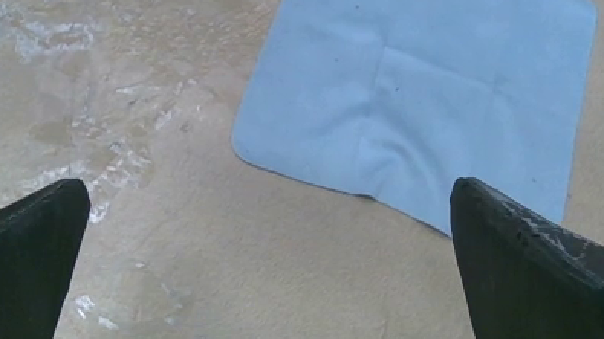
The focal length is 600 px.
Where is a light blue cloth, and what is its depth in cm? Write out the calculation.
Position in the image: (422, 80)
Edge pixels: (273, 24), (575, 131)
Size in the image = sqrt((575 - 273)^2 + (131 - 24)^2) = 320 px
Physical size: about 13.7 cm
Distance = focal length * physical size / size in the image = 600 * 13.7 / 320 = 25.7 cm
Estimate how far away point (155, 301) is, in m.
0.21
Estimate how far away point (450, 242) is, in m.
0.23
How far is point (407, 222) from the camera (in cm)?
22.9
